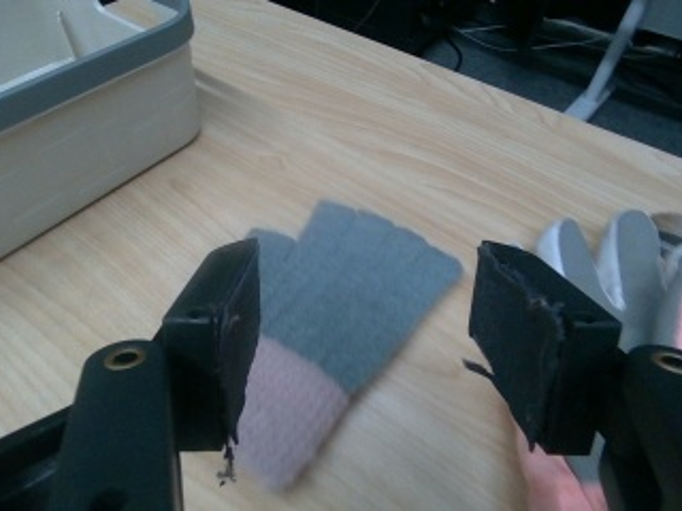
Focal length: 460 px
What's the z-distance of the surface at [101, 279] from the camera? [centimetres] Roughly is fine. Approximately 25 centimetres
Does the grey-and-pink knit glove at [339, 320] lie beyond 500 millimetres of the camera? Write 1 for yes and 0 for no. 0
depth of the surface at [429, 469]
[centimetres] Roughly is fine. Approximately 20 centimetres
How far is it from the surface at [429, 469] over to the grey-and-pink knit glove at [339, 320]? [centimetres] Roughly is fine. Approximately 8 centimetres
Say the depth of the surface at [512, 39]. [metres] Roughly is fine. Approximately 1.70 metres
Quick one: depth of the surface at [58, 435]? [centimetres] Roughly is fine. Approximately 6 centimetres
